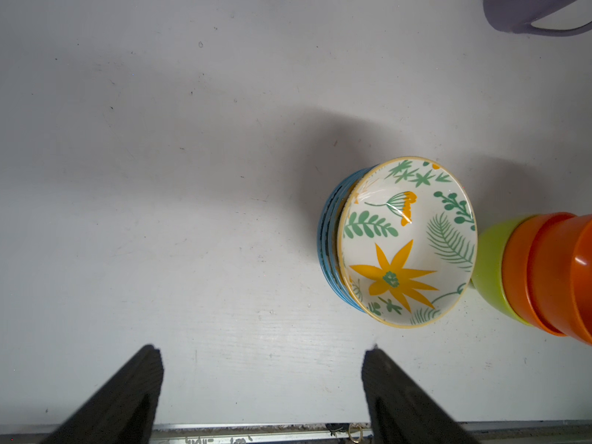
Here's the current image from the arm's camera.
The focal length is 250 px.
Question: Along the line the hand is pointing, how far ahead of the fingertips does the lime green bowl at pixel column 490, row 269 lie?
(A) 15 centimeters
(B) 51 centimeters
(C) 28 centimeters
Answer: (A) 15 centimeters

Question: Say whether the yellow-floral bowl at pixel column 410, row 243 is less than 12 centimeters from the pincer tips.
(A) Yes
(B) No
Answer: (B) No

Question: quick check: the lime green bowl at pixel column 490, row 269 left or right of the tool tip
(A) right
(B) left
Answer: (A) right

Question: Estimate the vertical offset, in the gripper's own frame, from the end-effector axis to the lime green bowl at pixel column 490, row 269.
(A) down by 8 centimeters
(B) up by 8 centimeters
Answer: (A) down by 8 centimeters

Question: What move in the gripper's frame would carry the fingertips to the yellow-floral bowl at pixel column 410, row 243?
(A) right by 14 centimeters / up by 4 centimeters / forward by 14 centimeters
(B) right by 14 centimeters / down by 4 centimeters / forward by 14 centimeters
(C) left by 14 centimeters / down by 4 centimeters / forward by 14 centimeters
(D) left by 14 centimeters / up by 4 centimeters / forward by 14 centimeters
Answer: (B) right by 14 centimeters / down by 4 centimeters / forward by 14 centimeters

